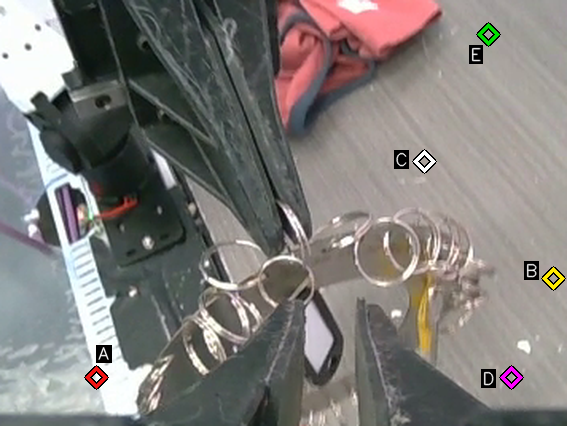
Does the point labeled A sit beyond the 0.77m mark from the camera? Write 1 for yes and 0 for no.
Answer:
0
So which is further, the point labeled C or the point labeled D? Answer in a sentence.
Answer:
The point labeled C, it's more distant.
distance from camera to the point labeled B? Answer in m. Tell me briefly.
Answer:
Around 0.504m.
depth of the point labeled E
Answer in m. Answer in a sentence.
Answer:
That's 0.670m.
